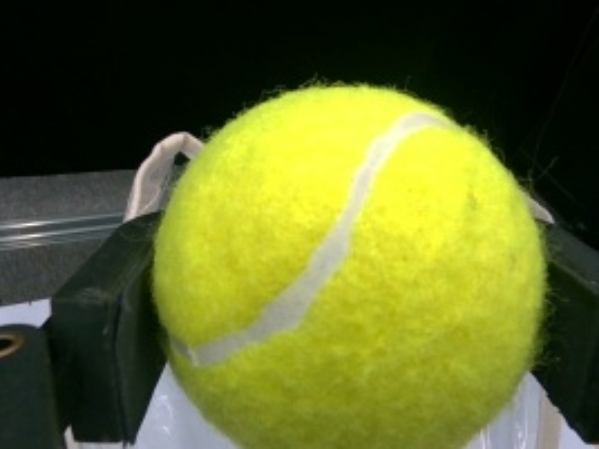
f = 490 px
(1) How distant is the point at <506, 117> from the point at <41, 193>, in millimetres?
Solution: 1325 millimetres
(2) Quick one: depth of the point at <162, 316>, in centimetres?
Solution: 7.6 centimetres
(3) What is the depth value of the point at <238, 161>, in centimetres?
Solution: 6.8 centimetres
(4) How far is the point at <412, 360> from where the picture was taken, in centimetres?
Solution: 6.2 centimetres
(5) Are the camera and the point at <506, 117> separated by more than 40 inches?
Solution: Yes
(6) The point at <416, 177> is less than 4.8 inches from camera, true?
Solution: Yes
